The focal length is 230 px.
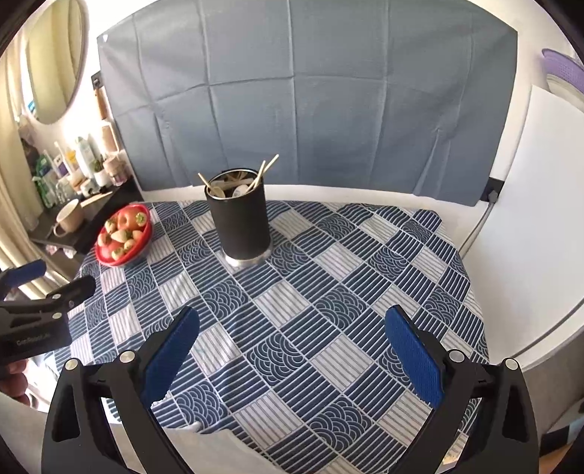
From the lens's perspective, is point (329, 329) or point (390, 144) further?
point (390, 144)

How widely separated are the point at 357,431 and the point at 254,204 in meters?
0.397

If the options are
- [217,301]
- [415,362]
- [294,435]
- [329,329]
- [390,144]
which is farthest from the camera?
[390,144]

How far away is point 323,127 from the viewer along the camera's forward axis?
1.660ft

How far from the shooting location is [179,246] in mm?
501

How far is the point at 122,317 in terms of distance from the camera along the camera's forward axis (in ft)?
1.192

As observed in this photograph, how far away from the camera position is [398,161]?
21.13 inches

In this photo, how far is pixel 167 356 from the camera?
0.239 ft

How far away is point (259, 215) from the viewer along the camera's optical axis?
40.7cm

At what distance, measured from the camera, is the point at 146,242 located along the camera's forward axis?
44.4cm

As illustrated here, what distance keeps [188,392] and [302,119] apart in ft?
1.965

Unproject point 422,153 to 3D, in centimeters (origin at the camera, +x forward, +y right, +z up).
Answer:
(50.4, 34.0, 22.0)

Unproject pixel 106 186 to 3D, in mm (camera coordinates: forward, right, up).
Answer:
(612, -664, 188)

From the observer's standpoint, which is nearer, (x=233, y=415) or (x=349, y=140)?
(x=233, y=415)

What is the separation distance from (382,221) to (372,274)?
0.168 m

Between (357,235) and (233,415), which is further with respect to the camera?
(357,235)

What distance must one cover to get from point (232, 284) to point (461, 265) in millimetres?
513

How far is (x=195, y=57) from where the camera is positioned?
1.282 feet

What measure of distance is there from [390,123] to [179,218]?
59.5 cm

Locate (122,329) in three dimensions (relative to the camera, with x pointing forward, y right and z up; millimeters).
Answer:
(344, -343, -184)

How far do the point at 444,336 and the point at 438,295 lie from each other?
3.55 inches

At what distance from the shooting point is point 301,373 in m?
0.307

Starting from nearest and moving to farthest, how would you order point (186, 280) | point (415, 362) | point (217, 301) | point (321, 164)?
point (415, 362) → point (217, 301) → point (186, 280) → point (321, 164)
